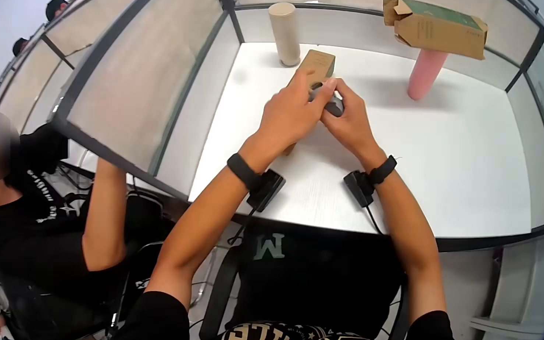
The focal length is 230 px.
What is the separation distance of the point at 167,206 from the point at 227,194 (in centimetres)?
51.1

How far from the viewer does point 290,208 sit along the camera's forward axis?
1.387 ft

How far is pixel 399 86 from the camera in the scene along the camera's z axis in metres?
0.482

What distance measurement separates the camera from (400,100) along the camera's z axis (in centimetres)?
47.5

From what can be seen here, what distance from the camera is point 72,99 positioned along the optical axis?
0.535 feet

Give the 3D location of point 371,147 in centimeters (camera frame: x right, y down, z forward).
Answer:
(17.0, -3.6, 35.9)

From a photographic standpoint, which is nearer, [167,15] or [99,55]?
[99,55]

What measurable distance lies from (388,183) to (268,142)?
21.6 centimetres

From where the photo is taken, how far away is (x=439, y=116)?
0.452 m

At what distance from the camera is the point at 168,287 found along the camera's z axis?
0.252m

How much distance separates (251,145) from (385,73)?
0.425 m

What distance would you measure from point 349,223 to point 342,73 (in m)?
0.353

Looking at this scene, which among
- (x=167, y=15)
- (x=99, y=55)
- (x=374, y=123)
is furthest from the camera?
(x=374, y=123)

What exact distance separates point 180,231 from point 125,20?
30.6cm

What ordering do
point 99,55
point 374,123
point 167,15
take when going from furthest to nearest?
point 374,123, point 167,15, point 99,55

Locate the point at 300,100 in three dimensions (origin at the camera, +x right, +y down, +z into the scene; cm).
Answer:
(4.4, -10.3, 32.4)

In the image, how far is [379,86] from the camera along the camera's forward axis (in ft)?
1.597

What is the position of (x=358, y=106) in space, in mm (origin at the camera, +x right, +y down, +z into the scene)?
(148, -105, 354)

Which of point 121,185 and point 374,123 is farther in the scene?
point 374,123

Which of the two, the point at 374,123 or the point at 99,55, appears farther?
the point at 374,123

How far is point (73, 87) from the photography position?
159mm

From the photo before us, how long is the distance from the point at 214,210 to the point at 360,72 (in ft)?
1.533

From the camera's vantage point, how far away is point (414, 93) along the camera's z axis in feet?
1.493
